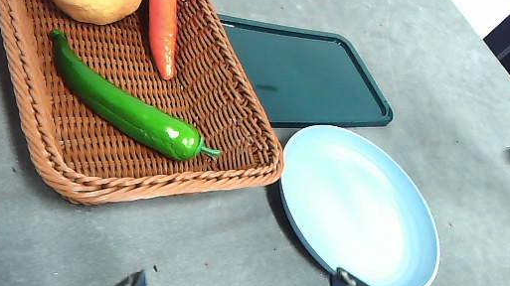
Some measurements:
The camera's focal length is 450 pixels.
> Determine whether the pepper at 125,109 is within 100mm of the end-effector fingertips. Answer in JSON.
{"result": false}
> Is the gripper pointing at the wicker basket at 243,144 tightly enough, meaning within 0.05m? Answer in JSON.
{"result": true}
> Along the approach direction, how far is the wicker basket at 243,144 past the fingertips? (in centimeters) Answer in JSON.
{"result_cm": 26.5}
